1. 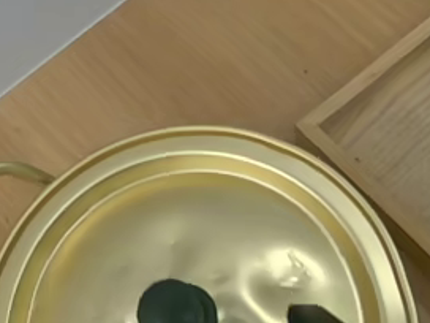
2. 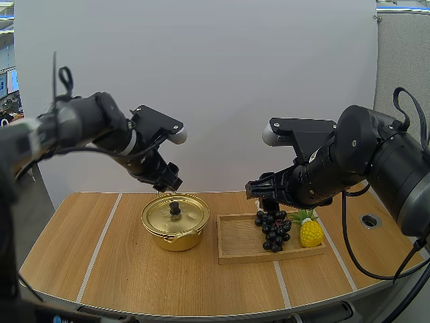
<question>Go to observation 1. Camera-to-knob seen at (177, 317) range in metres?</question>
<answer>0.206 m.</answer>
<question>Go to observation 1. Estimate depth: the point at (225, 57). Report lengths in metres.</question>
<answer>0.368 m.</answer>
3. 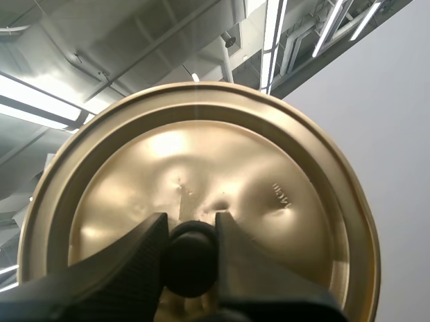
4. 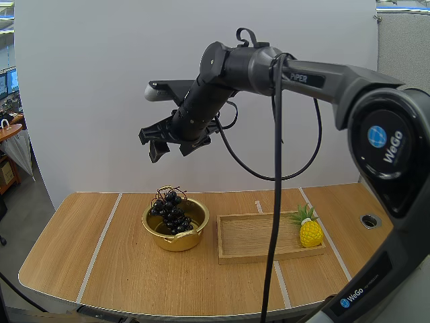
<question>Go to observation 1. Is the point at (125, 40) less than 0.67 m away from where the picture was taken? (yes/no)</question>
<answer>Yes.</answer>
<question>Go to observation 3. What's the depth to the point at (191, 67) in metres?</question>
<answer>1.515 m.</answer>
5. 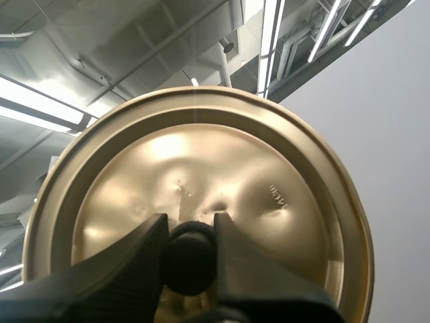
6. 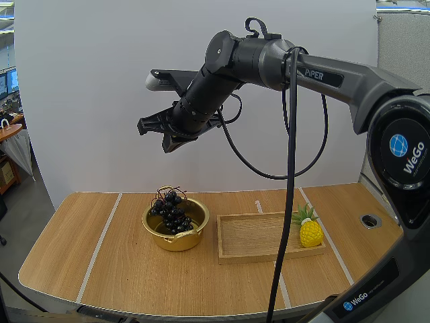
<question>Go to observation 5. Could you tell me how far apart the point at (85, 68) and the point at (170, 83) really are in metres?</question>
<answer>0.498 m.</answer>
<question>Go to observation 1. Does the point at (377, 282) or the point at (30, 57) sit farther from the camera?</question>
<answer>The point at (30, 57).</answer>
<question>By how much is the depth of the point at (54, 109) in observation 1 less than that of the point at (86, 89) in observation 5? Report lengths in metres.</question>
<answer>0.771 m.</answer>
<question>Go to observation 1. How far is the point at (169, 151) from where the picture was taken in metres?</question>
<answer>0.265 m.</answer>
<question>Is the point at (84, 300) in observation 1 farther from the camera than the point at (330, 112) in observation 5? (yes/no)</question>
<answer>No.</answer>
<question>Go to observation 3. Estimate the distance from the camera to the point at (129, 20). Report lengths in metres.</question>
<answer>1.008 m.</answer>
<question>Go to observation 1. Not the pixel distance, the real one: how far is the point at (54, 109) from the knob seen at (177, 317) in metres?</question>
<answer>0.202 m.</answer>
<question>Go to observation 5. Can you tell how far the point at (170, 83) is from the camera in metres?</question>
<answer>1.470 m.</answer>
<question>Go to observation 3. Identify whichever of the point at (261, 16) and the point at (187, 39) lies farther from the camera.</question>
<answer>The point at (261, 16).</answer>
